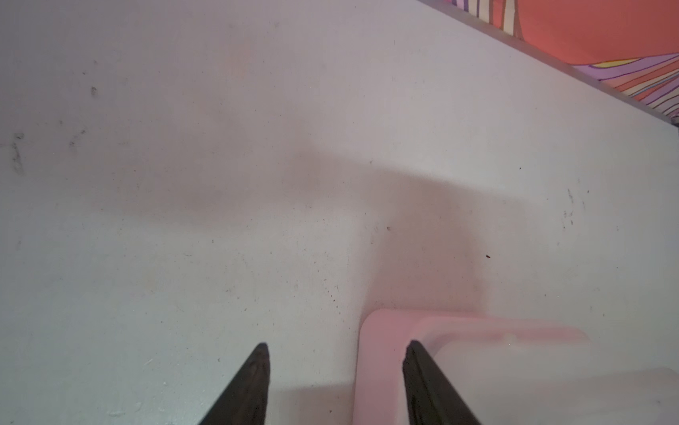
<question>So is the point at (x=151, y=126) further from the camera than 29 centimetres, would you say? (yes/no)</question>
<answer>no</answer>
